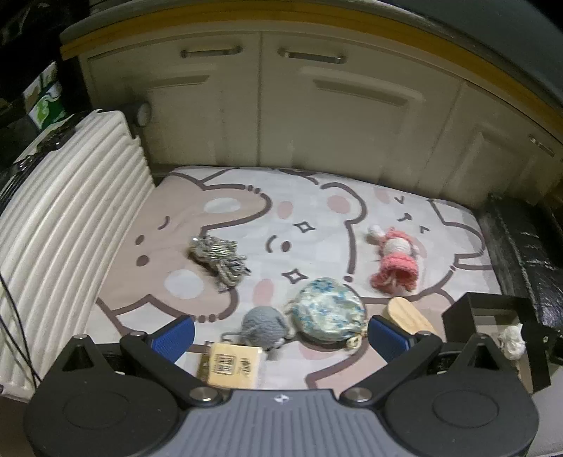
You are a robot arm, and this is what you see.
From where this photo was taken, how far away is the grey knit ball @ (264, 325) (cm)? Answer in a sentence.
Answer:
Along the camera's viewing axis, the grey knit ball @ (264, 325) is 27.3 cm out.
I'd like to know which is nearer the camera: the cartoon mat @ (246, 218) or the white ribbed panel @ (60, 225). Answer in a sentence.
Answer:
Looking at the cartoon mat @ (246, 218) and the white ribbed panel @ (60, 225), the camera sits closer to the white ribbed panel.
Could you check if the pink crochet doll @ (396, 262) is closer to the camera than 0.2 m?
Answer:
no
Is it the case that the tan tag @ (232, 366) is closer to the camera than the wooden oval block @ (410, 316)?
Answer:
yes
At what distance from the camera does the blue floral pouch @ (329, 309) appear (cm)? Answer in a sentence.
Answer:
Relative to the camera, the blue floral pouch @ (329, 309) sits at a depth of 31.2 cm.
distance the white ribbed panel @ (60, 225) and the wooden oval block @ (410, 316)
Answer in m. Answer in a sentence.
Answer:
Measured in 3D, the distance from the white ribbed panel @ (60, 225) to the wooden oval block @ (410, 316) is 0.498 m.
